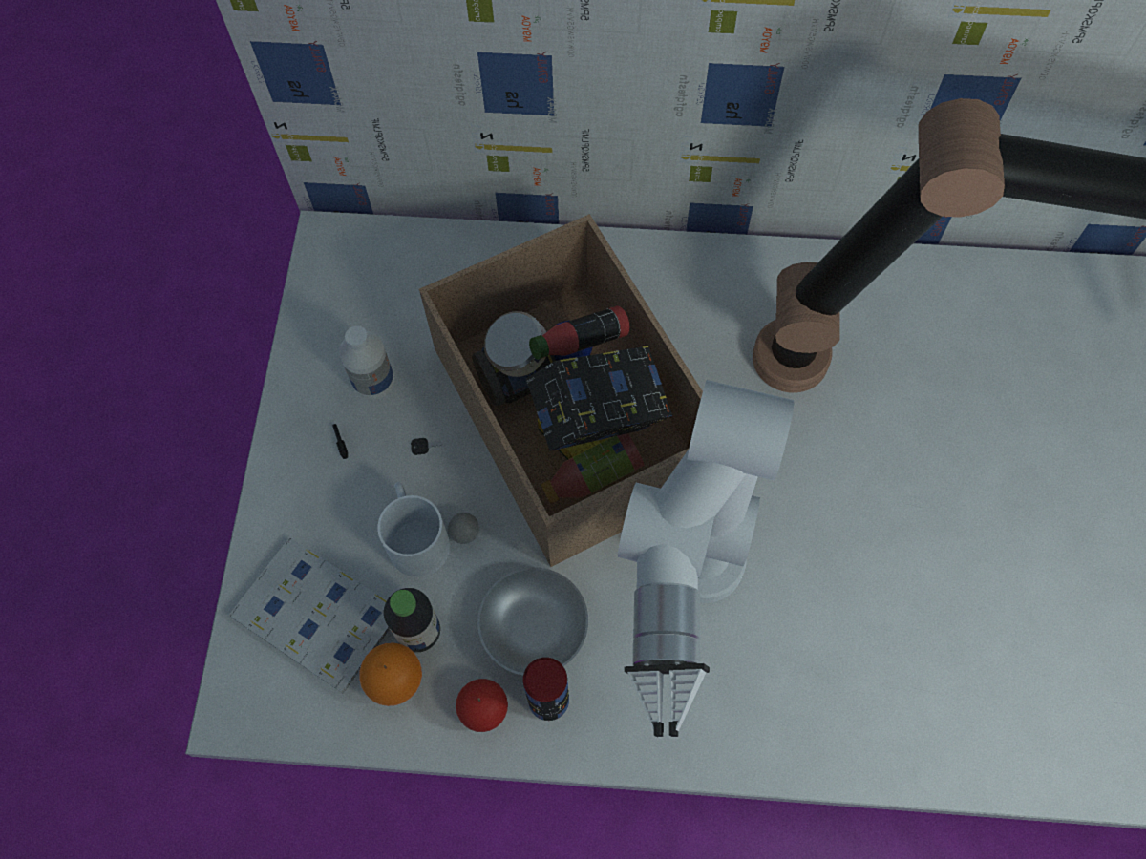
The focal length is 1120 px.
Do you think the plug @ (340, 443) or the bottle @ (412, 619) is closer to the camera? bottle
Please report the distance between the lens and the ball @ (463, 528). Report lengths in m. 1.50
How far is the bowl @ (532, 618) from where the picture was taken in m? 1.48
